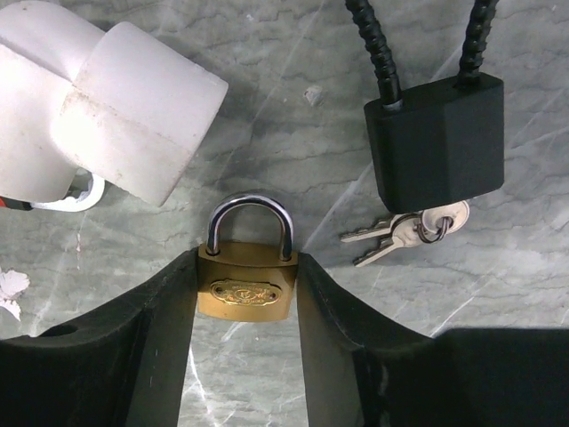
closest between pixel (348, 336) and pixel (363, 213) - Pixel (348, 336)
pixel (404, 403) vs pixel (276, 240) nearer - Pixel (404, 403)
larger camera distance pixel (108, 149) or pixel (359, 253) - Pixel (359, 253)
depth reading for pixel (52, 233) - 14 cm
